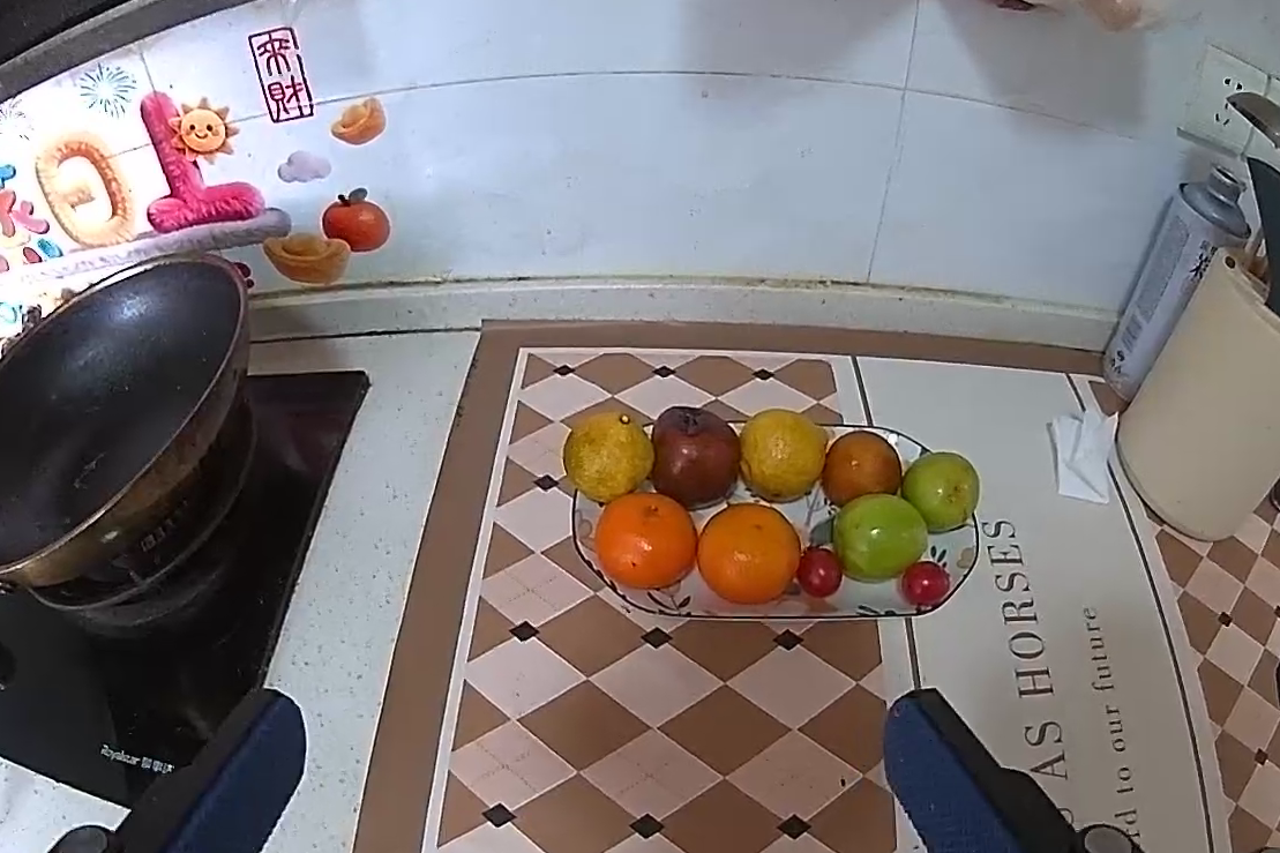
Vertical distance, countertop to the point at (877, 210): 121 mm
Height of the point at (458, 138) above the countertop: 184 mm
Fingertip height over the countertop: 278 mm
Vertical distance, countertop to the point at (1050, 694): 0 mm
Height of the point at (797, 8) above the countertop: 288 mm
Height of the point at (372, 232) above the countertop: 102 mm
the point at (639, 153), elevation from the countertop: 164 mm
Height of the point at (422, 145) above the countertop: 181 mm
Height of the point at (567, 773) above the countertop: 0 mm
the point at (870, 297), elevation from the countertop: 38 mm
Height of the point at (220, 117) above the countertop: 240 mm
